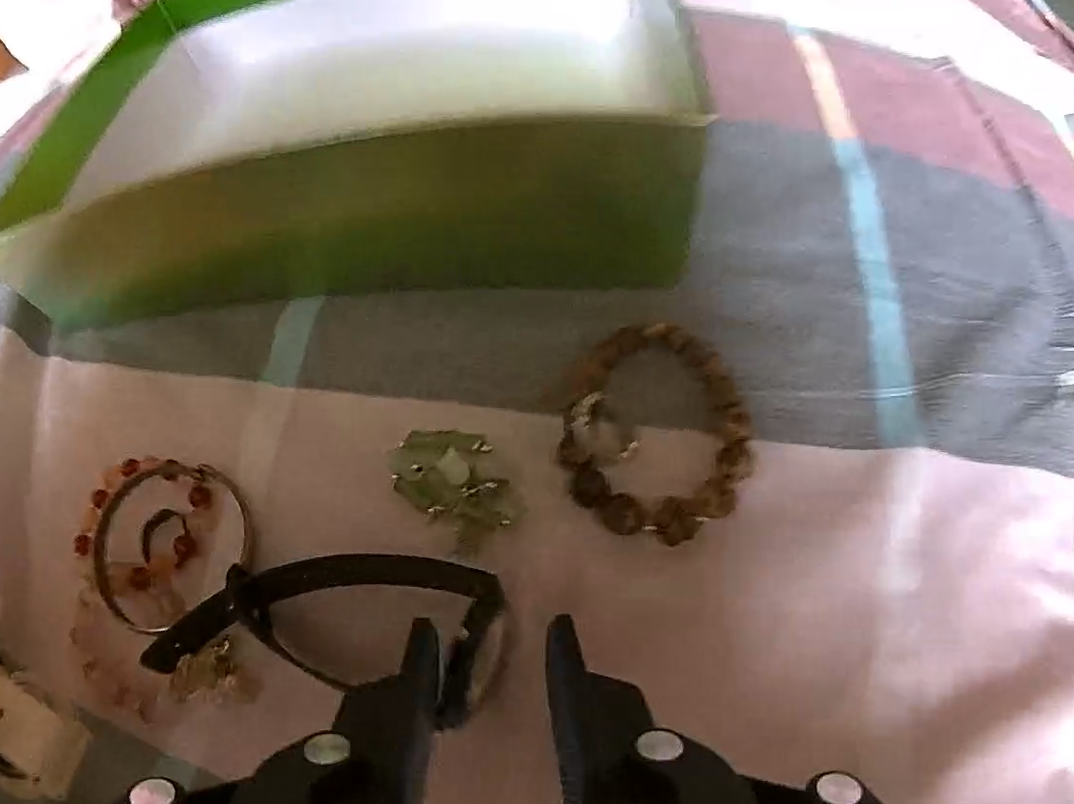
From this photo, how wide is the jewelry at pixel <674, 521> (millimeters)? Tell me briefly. Just about 58 mm.
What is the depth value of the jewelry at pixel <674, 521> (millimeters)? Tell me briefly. 160 mm, roughly.
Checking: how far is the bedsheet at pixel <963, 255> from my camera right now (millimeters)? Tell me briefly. Around 177 mm.
